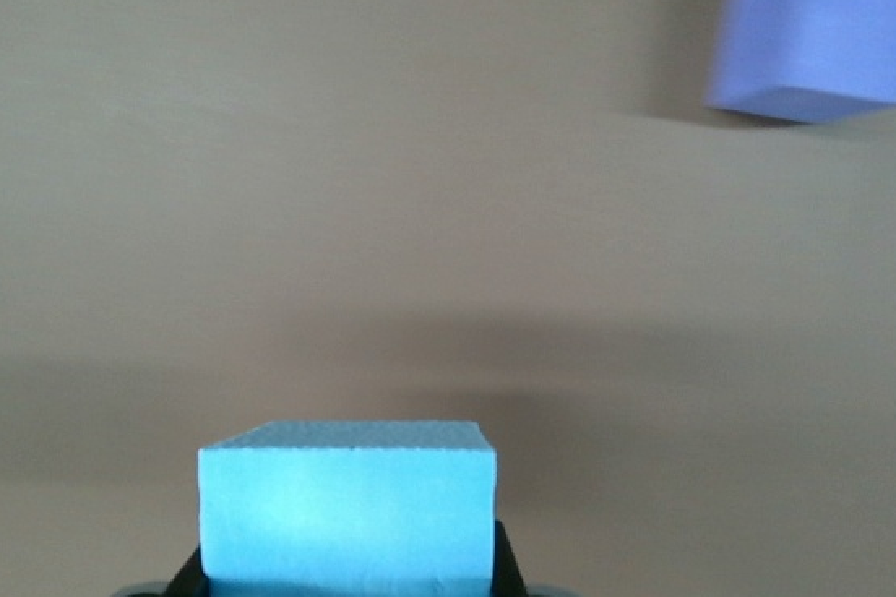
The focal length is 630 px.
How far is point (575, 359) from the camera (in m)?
0.354
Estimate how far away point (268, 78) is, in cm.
32.1
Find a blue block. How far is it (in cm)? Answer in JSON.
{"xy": [348, 529], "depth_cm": 12.4}
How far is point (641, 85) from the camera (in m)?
0.331
